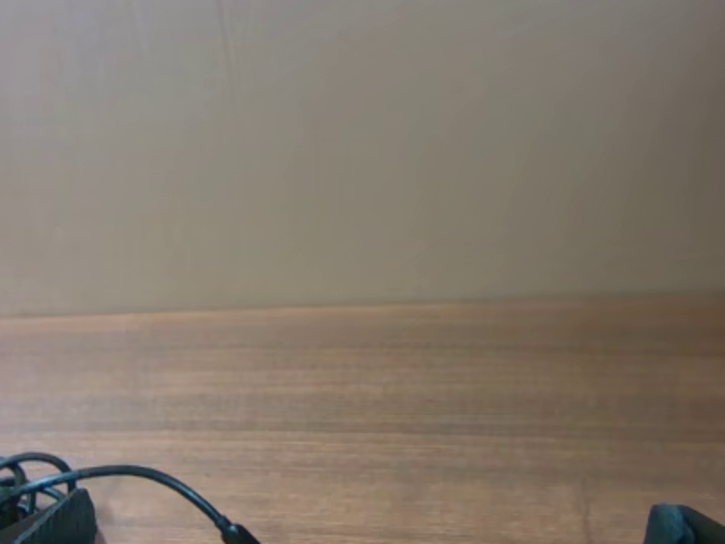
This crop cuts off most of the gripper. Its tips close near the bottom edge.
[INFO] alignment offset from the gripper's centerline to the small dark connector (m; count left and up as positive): (+0.08, -0.17)
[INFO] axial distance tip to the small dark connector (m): 0.17
